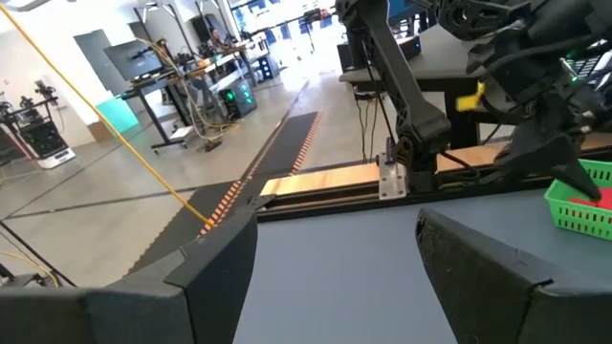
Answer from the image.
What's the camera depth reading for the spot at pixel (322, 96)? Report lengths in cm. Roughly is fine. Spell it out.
Four hundred twenty-four centimetres.
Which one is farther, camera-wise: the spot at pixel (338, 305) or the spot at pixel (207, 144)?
The spot at pixel (207, 144).
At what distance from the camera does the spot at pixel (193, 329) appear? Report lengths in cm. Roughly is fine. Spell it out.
Six centimetres.
